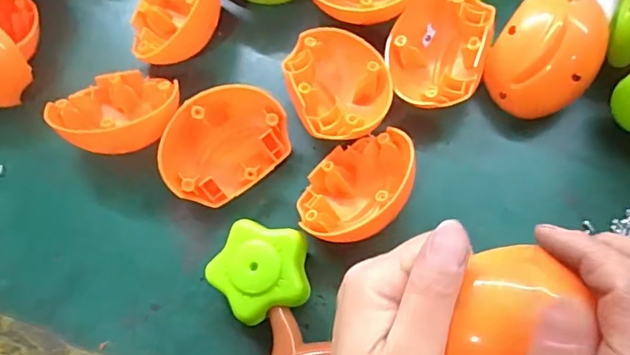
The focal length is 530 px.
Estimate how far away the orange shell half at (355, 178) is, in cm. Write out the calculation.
Edge pixels: (409, 137), (311, 235)
Physical size ≈ 9.9 cm
Apparent size = sqrt((409 - 311)^2 + (235 - 137)^2) = 139 px
Depth = focal length * physical size / apparent size = 530 * 9.9 / 139 = 37.7 cm
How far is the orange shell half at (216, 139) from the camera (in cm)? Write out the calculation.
Edge pixels: (158, 145), (291, 145)
Physical size ≈ 9.8 cm
Apparent size = 291 - 158 = 133 px
Depth = focal length * physical size / apparent size = 530 * 9.8 / 133 = 39.1 cm
